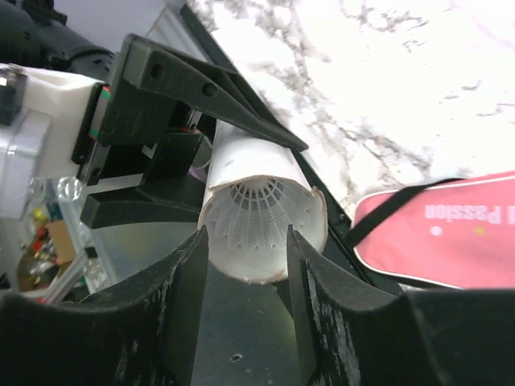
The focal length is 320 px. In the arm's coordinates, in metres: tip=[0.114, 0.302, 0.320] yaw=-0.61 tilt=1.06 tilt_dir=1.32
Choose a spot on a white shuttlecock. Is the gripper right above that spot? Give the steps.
White shuttlecock: pixel (254, 199)
Where the gripper would land: (377, 226)
Offset right in the picture ≈ -0.026 m
Offset up in the picture ≈ 0.021 m
Picture right, in the arm's axes = (cos(yaw), sin(yaw)) = (cos(-0.61), sin(-0.61)) = (0.820, -0.573)
Picture up, in the arm's axes = (-sin(yaw), cos(yaw)) = (0.573, 0.820)
Move = offset right × picture right + offset up × picture up = -0.026 × (0.820, -0.573) + 0.021 × (0.573, 0.820) = (-0.009, 0.032) m
Goal = tip + move = (0.114, 0.302) + (-0.009, 0.032) = (0.105, 0.334) m
Distance to move = √((-0.009)² + 0.032²) = 0.033 m
Lined up (within 0.02 m)? 0.033 ≥ 0.02, so no
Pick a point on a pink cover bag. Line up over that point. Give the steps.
Pink cover bag: pixel (444, 232)
Where the gripper would land: (377, 226)
Offset right in the picture ≈ 0.071 m
Offset up in the picture ≈ -0.008 m
Picture right, in the arm's axes = (cos(yaw), sin(yaw)) = (cos(-0.61), sin(-0.61)) = (0.820, -0.573)
Picture up, in the arm's axes = (-sin(yaw), cos(yaw)) = (0.573, 0.820)
Move = offset right × picture right + offset up × picture up = 0.071 × (0.820, -0.573) + (-0.008) × (0.573, 0.820) = (0.054, -0.047) m
Goal = tip + move = (0.114, 0.302) + (0.054, -0.047) = (0.168, 0.255) m
Distance to move = √(0.054² + (-0.047)²) = 0.072 m
Lined up before moving (within 0.02 m)? 0.072 ≥ 0.02, so no
